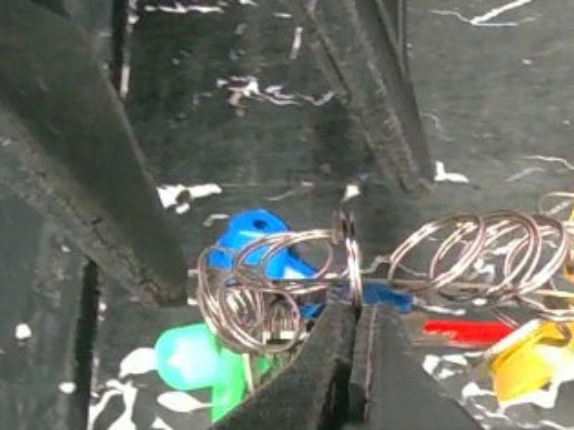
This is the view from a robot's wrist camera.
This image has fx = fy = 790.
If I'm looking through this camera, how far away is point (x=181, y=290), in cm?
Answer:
16.1cm
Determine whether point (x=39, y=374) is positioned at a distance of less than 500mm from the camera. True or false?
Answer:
True
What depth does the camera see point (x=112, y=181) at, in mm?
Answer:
154mm
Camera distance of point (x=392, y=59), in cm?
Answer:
13.4cm
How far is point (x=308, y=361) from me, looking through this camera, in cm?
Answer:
11.0cm
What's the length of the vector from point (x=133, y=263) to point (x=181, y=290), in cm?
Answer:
1.5cm
